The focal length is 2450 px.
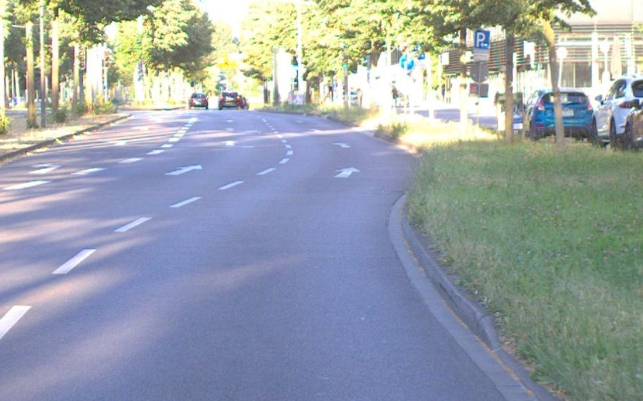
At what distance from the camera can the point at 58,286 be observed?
746 inches

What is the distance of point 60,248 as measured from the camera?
23.3 m

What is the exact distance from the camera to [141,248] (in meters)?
23.2

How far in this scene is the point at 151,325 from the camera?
15.9m

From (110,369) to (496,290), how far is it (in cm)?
430

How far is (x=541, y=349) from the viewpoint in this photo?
1411 centimetres

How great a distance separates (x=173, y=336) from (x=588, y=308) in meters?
2.56

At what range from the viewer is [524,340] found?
14519mm

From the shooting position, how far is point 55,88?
73284 mm

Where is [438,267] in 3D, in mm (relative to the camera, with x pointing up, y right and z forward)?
(-575, 1000, 20978)

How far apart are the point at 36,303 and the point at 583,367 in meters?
5.88

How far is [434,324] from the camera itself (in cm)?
1619

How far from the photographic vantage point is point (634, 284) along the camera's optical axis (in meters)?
16.6

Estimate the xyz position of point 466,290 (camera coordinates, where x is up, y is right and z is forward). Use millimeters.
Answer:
(-647, 1050, 17842)

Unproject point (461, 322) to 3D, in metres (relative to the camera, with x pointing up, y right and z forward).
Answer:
(-0.81, 0.94, 16.41)
